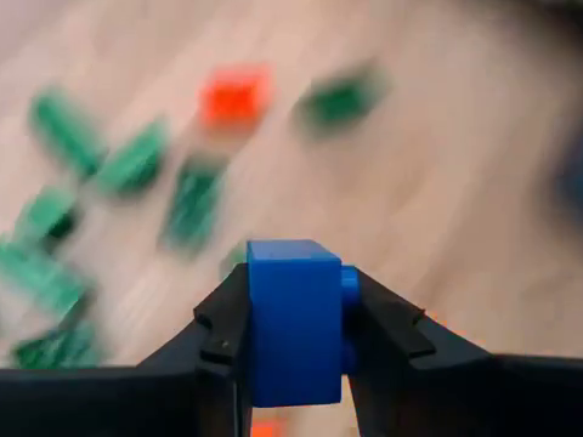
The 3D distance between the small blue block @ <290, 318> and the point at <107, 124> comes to 28.5 centimeters.
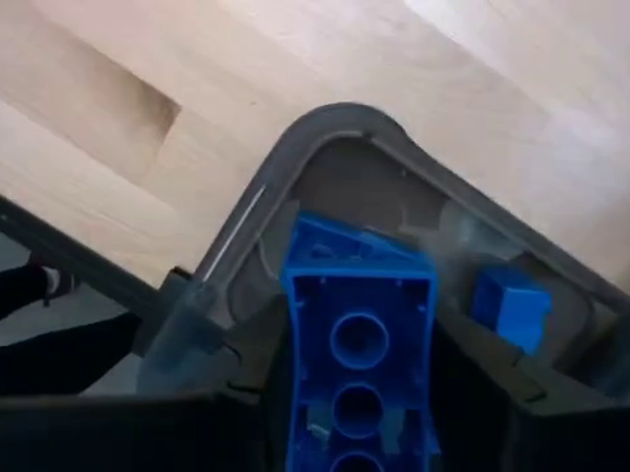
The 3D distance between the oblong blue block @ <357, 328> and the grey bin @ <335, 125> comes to 13.3 centimeters.
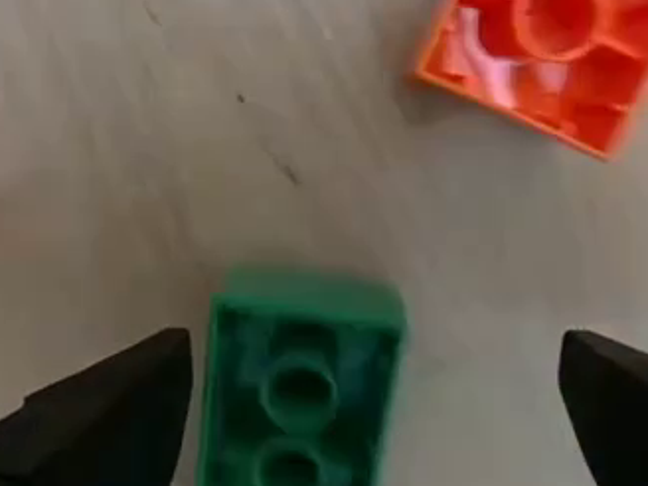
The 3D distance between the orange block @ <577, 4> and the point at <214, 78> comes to 5.9 centimeters.
